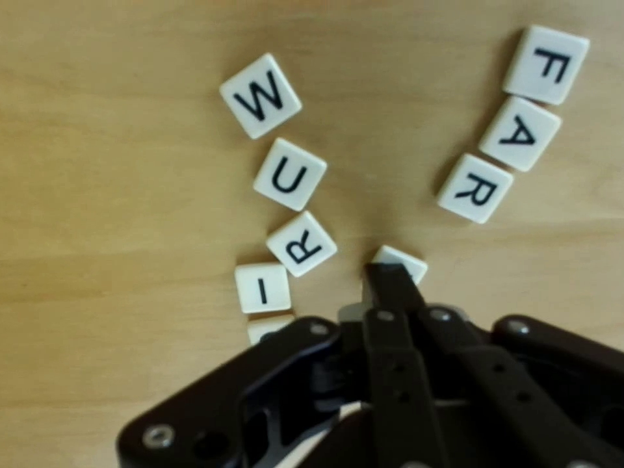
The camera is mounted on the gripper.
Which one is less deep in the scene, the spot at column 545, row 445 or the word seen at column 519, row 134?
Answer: the spot at column 545, row 445
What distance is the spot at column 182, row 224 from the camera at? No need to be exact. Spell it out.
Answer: sixteen centimetres
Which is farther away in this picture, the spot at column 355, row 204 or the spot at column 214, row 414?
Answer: the spot at column 355, row 204
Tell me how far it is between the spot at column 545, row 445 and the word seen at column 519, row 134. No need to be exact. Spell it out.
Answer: ten centimetres
